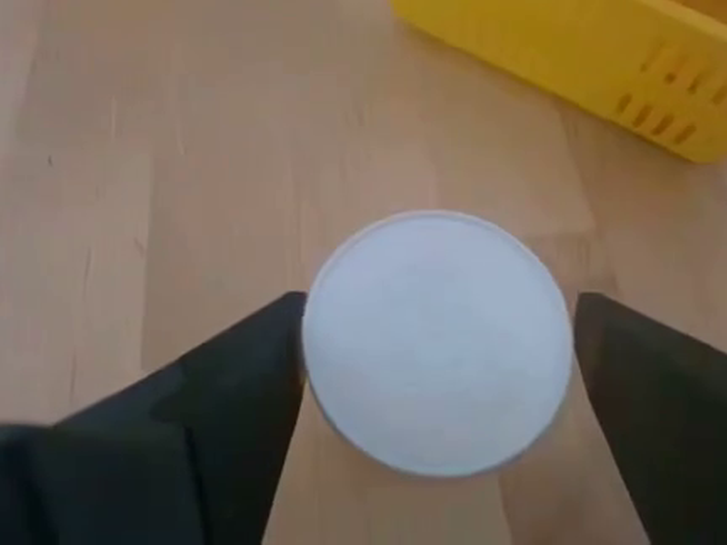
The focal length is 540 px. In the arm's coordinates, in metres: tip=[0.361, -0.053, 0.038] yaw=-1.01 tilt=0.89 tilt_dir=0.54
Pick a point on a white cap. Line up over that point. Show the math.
White cap: pixel (436, 335)
Going straight down, the gripper lands at: (440, 332)
Gap right in the image ≈ -0.004 m
Gap up in the image ≈ -0.010 m
Image right, in the arm's axes = (cos(yaw), sin(yaw)) = (cos(-1.01), sin(-1.01)) = (0.532, -0.847)
Image up, in the arm's axes = (-sin(yaw), cos(yaw)) = (0.847, 0.532)
Move = gap right · image right + gap up · image up = -0.004 · (0.532, -0.847) + (-0.010) · (0.847, 0.532) = (-0.011, -0.002) m
New position = tip + move = (0.361, -0.053) + (-0.011, -0.002) = (0.350, -0.055) m
Length of the move = √((-0.011)² + (-0.002)²) = 0.011 m
Already lined up (within 0.02 m)? 0.011 < 0.02, so yes
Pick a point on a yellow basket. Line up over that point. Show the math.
Yellow basket: pixel (552, 5)
Going straight down, the gripper lands at: (440, 332)
Gap right in the image ≈ 0.037 m
Gap up in the image ≈ 0.098 m
Image right, in the arm's axes = (cos(yaw), sin(yaw)) = (cos(-1.01), sin(-1.01)) = (0.532, -0.847)
Image up, in the arm's axes = (-sin(yaw), cos(yaw)) = (0.847, 0.532)
Move = gap right · image right + gap up · image up = 0.037 · (0.532, -0.847) + 0.098 · (0.847, 0.532) = (0.103, 0.021) m
New position = tip + move = (0.361, -0.053) + (0.103, 0.021) = (0.464, -0.032) m
Length of the move = √(0.103² + 0.021²) = 0.105 m
Already lined up (within 0.02 m)? 0.105 ≥ 0.02, so no
